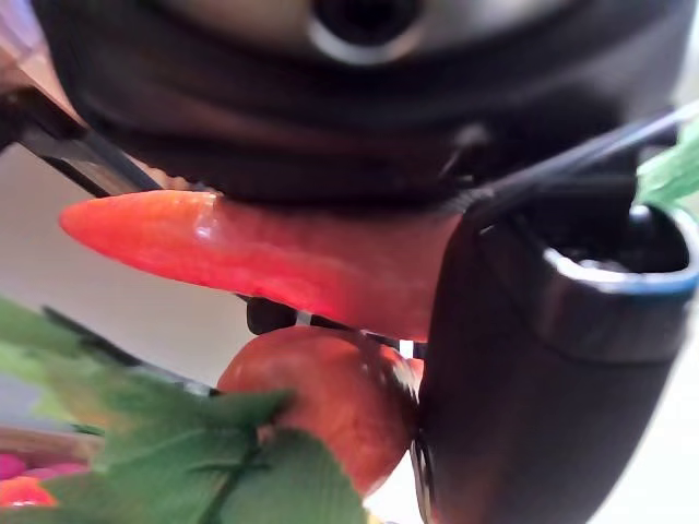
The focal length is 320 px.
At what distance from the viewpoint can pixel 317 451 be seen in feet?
0.217

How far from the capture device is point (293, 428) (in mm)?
69

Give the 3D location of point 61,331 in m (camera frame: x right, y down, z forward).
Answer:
(-0.069, 0.011, 0.076)

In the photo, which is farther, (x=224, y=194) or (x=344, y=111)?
(x=224, y=194)

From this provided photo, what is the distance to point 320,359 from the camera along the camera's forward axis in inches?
2.91

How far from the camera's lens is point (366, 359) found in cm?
7.6

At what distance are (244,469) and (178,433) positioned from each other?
16mm

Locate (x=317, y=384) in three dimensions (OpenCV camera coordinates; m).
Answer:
(-0.010, 0.022, 0.071)

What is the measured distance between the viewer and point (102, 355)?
76 mm

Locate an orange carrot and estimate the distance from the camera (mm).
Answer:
[262,257], 73 mm

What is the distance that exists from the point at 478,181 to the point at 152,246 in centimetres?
7.7

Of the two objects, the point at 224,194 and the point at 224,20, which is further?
the point at 224,194

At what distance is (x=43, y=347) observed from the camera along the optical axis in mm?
71

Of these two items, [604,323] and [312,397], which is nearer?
[604,323]

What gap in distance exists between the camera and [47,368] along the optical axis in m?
0.069

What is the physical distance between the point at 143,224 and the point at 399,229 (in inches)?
2.54

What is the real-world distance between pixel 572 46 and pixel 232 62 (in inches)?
1.66

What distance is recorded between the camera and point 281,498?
0.203ft
